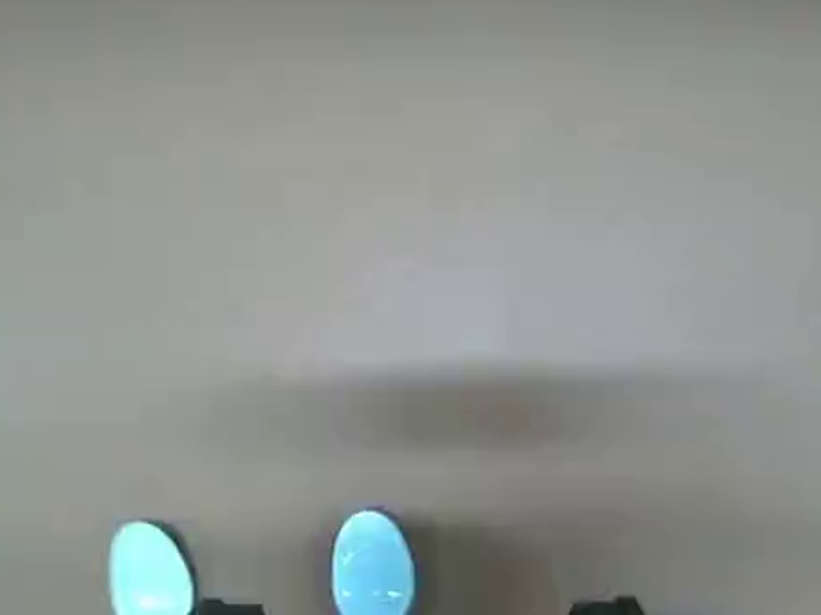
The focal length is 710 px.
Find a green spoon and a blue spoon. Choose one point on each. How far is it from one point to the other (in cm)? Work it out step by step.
Green spoon: pixel (148, 577), depth ≈ 28.6 cm
Blue spoon: pixel (370, 581), depth ≈ 28.4 cm
Difference in the image plane ≈ 9.1 cm
Depth difference = 28.6 − 28.4 = 0.2 cm
Straight-line distance = √(difference in the image plane² + depth difference²) = √(9.1² + 0.2²) = 9.1 cm
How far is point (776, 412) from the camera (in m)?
0.281
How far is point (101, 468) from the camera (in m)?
0.289
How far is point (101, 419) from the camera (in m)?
0.288
